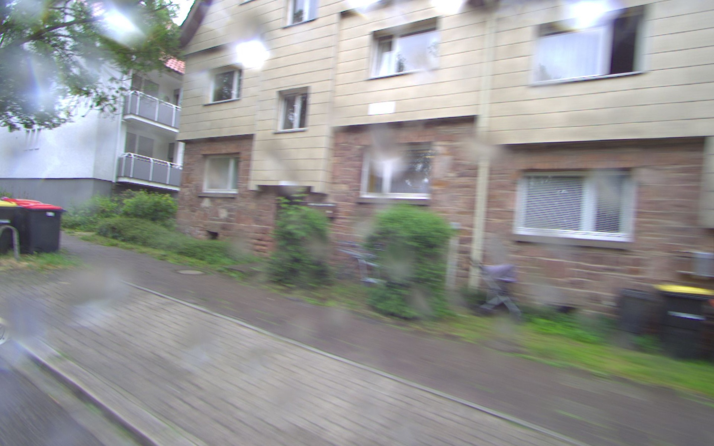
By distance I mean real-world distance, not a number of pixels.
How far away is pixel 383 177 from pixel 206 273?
459cm

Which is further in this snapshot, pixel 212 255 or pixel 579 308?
pixel 212 255

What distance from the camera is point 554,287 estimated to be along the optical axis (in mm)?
6635

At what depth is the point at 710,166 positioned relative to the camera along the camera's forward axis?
5.61 m

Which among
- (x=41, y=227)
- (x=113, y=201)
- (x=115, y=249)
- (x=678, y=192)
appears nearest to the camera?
(x=678, y=192)

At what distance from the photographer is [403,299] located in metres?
6.10

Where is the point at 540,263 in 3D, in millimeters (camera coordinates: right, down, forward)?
(3346, 546, 6769)

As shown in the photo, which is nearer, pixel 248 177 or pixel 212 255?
pixel 212 255

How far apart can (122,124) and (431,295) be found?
16377mm

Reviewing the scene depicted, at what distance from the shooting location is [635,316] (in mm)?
5626

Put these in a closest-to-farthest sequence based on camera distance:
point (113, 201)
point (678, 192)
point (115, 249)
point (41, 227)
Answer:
point (678, 192), point (41, 227), point (115, 249), point (113, 201)

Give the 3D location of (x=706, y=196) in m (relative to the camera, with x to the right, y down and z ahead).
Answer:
(5.34, -0.54, 5.63)

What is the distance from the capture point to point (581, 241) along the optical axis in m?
6.40

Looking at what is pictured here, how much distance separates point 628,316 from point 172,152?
1981 cm

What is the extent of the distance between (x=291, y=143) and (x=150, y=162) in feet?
33.9

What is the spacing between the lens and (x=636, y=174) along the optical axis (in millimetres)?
6166

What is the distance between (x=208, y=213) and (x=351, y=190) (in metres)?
5.28

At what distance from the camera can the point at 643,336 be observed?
5617 mm

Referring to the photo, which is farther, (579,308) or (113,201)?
(113,201)

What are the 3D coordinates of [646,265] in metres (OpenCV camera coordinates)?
(4.69, 0.51, 5.99)

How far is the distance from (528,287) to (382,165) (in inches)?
168

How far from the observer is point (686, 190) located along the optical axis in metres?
5.78

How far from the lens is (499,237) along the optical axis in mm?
7120
